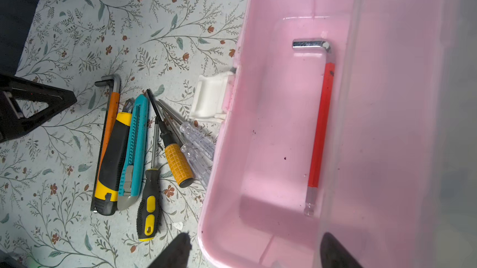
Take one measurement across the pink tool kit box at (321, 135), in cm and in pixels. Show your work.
Actual span ≈ 20.1 cm
Edges: (221, 125), (435, 147)
Span in pixels = sqrt((435 - 221)^2 + (147 - 125)^2) = 215 px
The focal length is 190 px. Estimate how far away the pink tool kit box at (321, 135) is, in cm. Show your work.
Depth = focal length * actual span / span in pixels = 190 * 20.1 / 215 = 17.8 cm
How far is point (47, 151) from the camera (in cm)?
34.8
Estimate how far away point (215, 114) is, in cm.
18.5
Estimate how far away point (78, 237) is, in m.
0.291
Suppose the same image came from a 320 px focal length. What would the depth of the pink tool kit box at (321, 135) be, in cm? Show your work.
Depth = focal length * actual span / span in pixels = 320 * 20.1 / 215 = 29.9 cm
